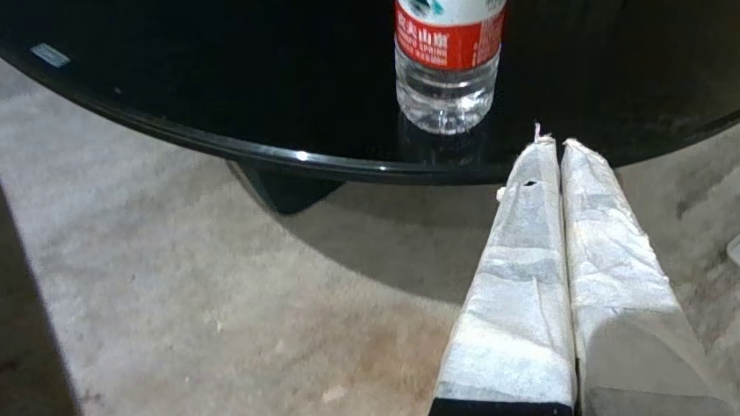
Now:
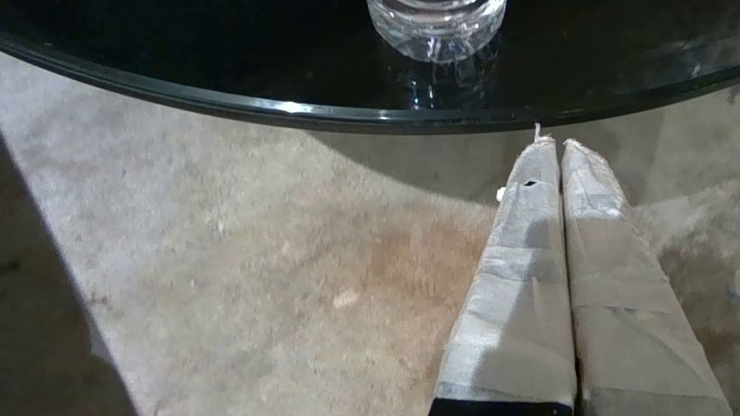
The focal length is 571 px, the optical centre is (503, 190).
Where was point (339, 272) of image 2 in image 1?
[329, 369]
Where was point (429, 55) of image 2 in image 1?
[439, 127]
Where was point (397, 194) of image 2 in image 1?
[385, 297]
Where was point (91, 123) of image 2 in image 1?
[108, 233]
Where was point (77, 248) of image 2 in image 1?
[78, 347]
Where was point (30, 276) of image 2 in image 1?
[27, 375]
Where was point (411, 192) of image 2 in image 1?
[398, 295]
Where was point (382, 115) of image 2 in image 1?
[405, 166]
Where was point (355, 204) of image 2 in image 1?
[347, 306]
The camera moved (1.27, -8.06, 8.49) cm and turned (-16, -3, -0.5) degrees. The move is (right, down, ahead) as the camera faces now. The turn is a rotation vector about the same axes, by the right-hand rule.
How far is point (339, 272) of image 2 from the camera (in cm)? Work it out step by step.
In image 1: (329, 369)
Lens distortion: small
With the camera's turn undone = (329, 369) rotated by (16, 3, 0.5) degrees = (368, 201)
Disparity in y = 201 - 272 = -71 px
Pixels from centre = 201 - 190 = 11 px
Depth = (focal length × move down - pixels from centre × move ahead) / disparity = (571 × (-8.06) - 11 × 8.49) / (-71) = (-4602.26 - 93.39) / (-71) = -4695.65 / (-71) = 66.1 cm
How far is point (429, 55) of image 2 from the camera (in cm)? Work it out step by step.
In image 1: (439, 127)
Lens distortion: small
With the camera's turn undone = (439, 127) rotated by (16, 3, 0.5) degrees = (467, -44)
Disparity in y = -44 - 55 = -99 px
Pixels from centre = -44 - 190 = -234 px
Depth = (focal length × move down - pixels from centre × move ahead) / disparity = (571 × (-8.06) - (-234) × 8.49) / (-99) = (-4602.26 - (-1986.66)) / (-99) = -2615.6 / (-99) = 26.4 cm
